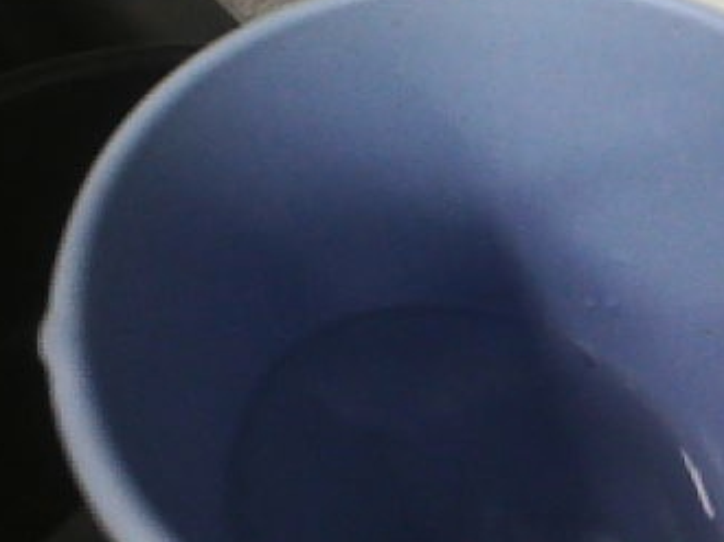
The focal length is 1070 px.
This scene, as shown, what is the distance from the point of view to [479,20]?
14.1 centimetres

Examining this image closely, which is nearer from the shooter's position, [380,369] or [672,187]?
[672,187]

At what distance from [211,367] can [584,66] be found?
0.062 meters

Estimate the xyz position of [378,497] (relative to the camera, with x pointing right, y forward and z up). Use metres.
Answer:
(0.003, 0.162, -0.034)

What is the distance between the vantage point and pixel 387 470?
163mm

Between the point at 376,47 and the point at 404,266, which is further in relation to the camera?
the point at 404,266

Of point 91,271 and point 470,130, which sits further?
point 470,130

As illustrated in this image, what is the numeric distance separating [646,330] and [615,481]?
0.024 m

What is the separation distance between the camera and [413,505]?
0.536 feet

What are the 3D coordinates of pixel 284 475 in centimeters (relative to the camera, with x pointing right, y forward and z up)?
(-1.1, 15.6, -2.9)

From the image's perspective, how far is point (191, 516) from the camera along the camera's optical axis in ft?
0.357

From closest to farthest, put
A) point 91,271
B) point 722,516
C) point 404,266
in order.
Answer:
1. point 91,271
2. point 722,516
3. point 404,266

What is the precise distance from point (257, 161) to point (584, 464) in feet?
0.223

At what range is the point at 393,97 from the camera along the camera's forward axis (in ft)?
0.479

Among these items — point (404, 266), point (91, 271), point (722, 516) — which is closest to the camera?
point (91, 271)

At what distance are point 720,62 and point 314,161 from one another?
0.177 ft

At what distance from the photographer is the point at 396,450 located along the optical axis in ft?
0.537

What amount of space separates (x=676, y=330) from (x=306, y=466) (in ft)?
0.186

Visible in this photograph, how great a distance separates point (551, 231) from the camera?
0.517 feet

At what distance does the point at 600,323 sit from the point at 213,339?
5.8cm

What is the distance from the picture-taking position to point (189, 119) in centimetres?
12.5

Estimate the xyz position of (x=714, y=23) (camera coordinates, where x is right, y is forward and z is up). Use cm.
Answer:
(4.3, 12.6, 3.0)

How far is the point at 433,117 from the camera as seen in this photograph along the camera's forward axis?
150 millimetres
